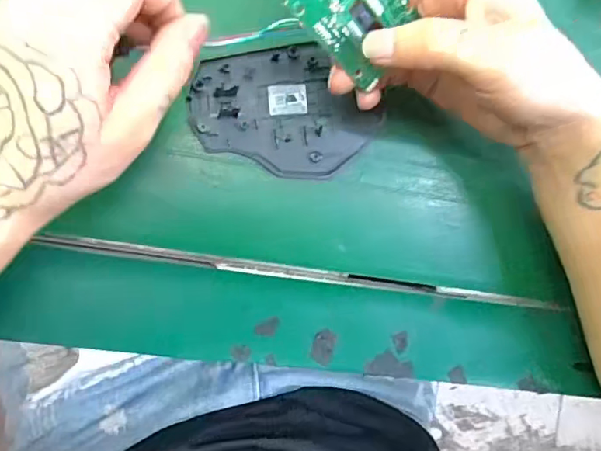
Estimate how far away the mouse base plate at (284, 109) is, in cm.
29.9
